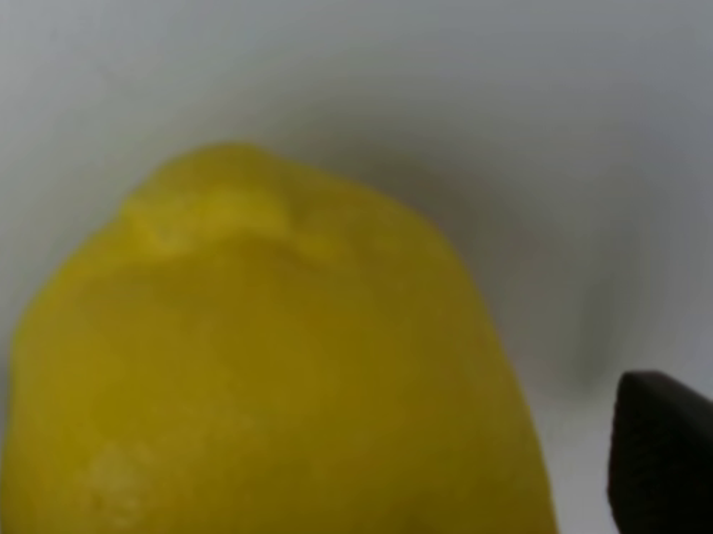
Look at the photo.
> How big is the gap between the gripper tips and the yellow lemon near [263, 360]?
approximately 3.7 cm
